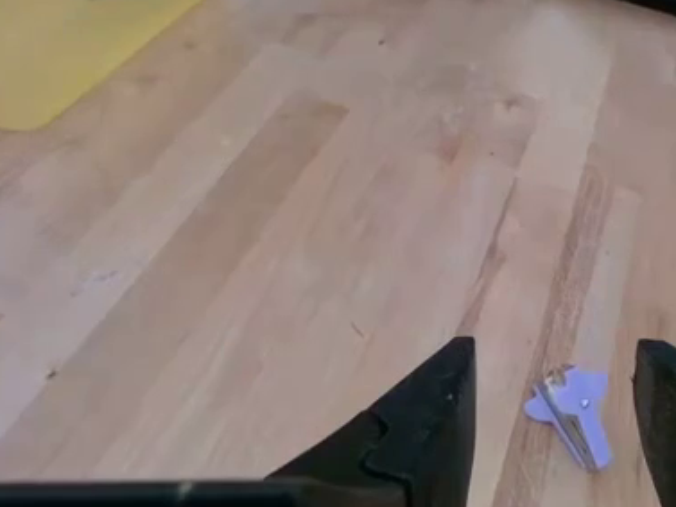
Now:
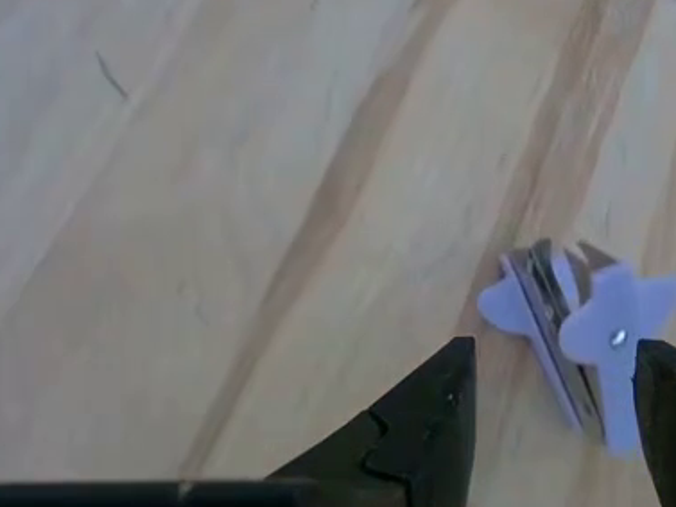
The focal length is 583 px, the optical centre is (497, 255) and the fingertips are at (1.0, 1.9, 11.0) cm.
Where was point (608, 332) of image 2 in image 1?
[579, 399]
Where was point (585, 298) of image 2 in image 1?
[565, 383]
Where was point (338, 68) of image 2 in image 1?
[447, 313]
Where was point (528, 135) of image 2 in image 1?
[539, 329]
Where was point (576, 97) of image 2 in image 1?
[561, 308]
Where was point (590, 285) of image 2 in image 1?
[564, 378]
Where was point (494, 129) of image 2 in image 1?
[522, 329]
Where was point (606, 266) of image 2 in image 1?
[571, 368]
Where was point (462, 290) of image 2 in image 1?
[516, 405]
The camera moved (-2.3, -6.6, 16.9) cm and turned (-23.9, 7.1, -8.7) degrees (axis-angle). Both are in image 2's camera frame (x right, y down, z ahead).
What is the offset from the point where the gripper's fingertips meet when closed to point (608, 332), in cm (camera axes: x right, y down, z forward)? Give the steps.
Same point in image 1: (579, 399)
Lens distortion: small
Without the rotation = (579, 399) rotated by (23.9, -7.1, 8.7) degrees = (501, 157)
Shift in y = 157 - 332 = -175 px
Pixels from centre = 157 - 255 = -98 px
Depth = (focal length * move down - pixels from centre * move ahead) / shift = (583 * (-6.6) - (-98) * 16.9) / (-175) = (-3847.8 - (-1656.2)) / (-175) = -2191.6 / (-175) = 12.5 cm
Right of the camera = (x - centre x) * depth / focal length = (608 - 497) * 12.5 / 583 = 2.4 cm
Down from the camera = (y - centre y) * depth / focal length = (332 - 255) * 12.5 / 583 = 1.7 cm
Offset = (right, down, depth) - fingertips = (2.4, 1.7, 12.5) - (1.0, 1.9, 11.0) = (1.4, -0.2, 1.5) cm
Would the fingertips close on that exact spot? no
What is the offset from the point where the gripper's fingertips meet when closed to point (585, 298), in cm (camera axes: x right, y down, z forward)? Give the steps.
Same point in image 1: (565, 383)
Lens distortion: small
Without the rotation = (565, 383) rotated by (23.9, -7.1, 8.7) degrees = (490, 140)
Shift in y = 140 - 298 = -158 px
Pixels from centre = 140 - 255 = -115 px
Depth = (focal length * move down - pixels from centre * move ahead) / shift = (583 * (-6.6) - (-115) * 16.9) / (-158) = (-3847.8 - (-1943.5)) / (-158) = -1904.3 / (-158) = 12.1 cm
Right of the camera = (x - centre x) * depth / focal length = (585 - 497) * 12.1 / 583 = 1.8 cm
Down from the camera = (y - centre y) * depth / focal length = (298 - 255) * 12.1 / 583 = 0.9 cm
Offset = (right, down, depth) - fingertips = (1.8, 0.9, 12.1) - (1.0, 1.9, 11.0) = (0.8, -1.0, 1.1) cm
Would the fingertips close on that exact spot? maybe
